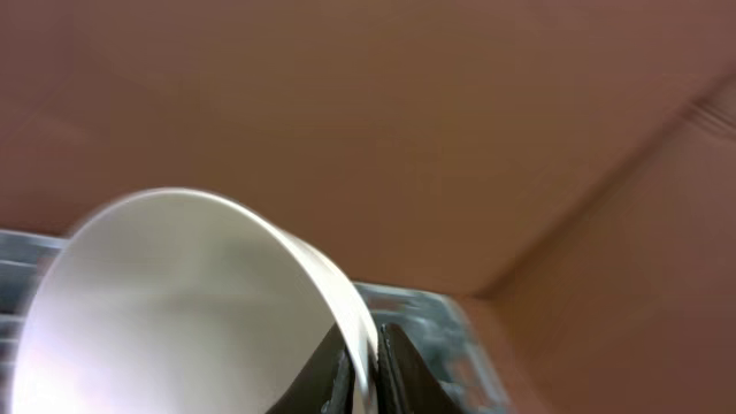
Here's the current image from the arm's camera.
The photo places point (204, 171) at a depth of 0.367 metres.
As far as I can tell, point (192, 309) is 0.150 metres from the camera.
Point (604, 18) lies at roughly 0.381 metres from the camera.
Point (48, 227) and point (197, 45) are 0.241 metres apart.
